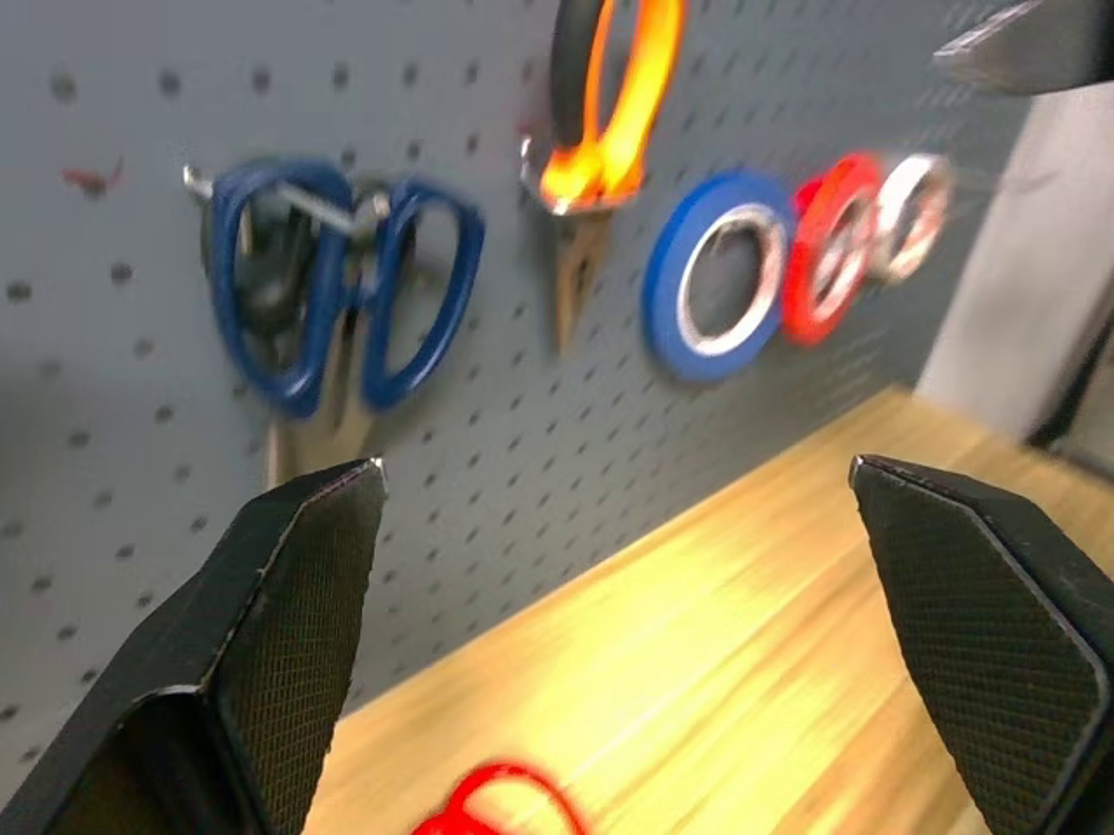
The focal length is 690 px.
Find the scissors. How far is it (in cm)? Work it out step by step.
Pixel: (350, 305)
Opposite edges: (213, 289), (470, 289)
Span in the image = 470 − 213 = 257 px
True span ≈ 8.2 cm
Depth = focal length × true span ÷ span in the image = 690 × 8.2 ÷ 257 = 22.0 cm
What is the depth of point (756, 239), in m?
0.370
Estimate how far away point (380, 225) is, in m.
0.211
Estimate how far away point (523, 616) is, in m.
0.396
